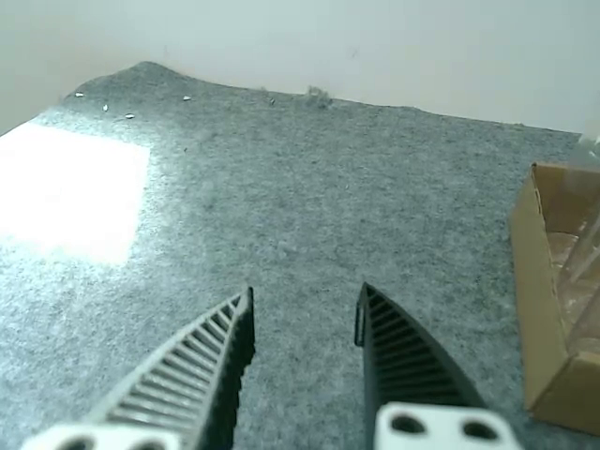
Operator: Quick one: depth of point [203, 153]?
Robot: Roughly 35.1 centimeters
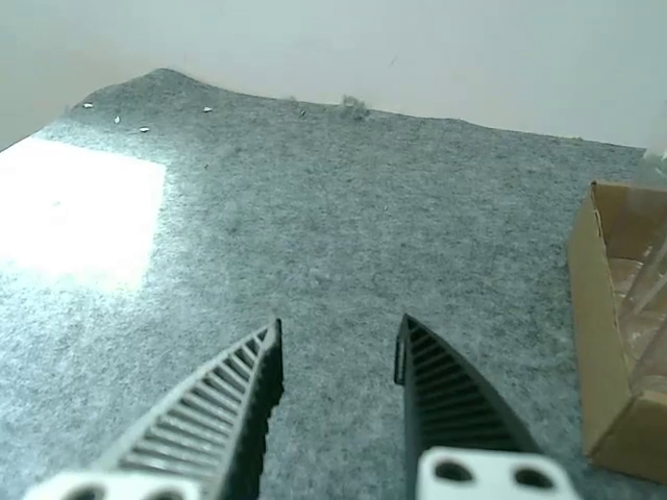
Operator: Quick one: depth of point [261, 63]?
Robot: Roughly 48.8 centimeters
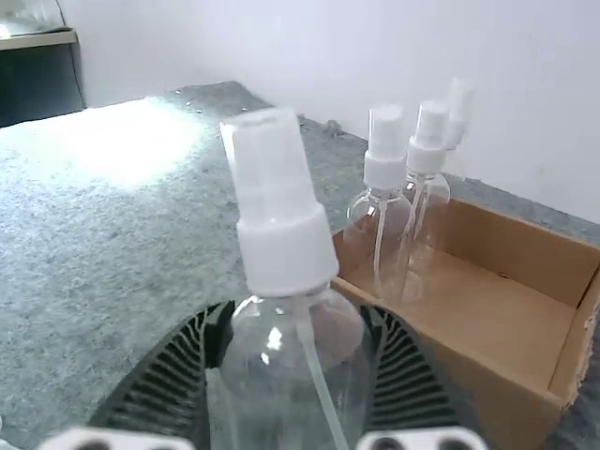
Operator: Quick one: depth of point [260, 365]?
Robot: Roughly 10.5 centimeters
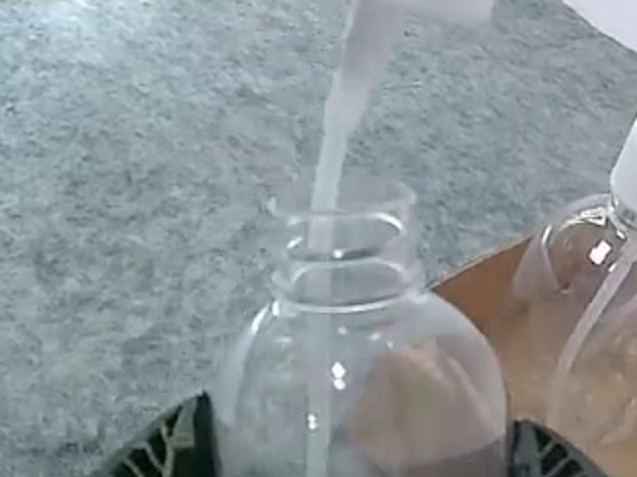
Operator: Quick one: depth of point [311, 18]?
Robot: Roughly 42.9 centimeters
